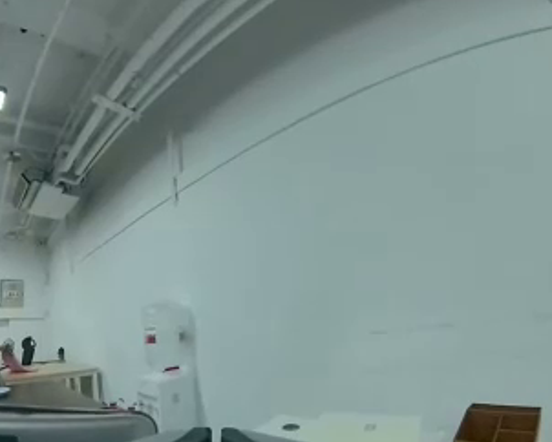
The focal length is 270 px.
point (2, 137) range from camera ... 7.6 feet.
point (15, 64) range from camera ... 6.0 feet.
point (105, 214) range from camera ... 9.1 feet.
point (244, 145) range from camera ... 5.6 feet.
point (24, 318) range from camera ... 12.0 feet.
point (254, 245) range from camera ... 4.9 feet.
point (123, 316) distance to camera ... 7.2 feet.
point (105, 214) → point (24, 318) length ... 11.5 feet.
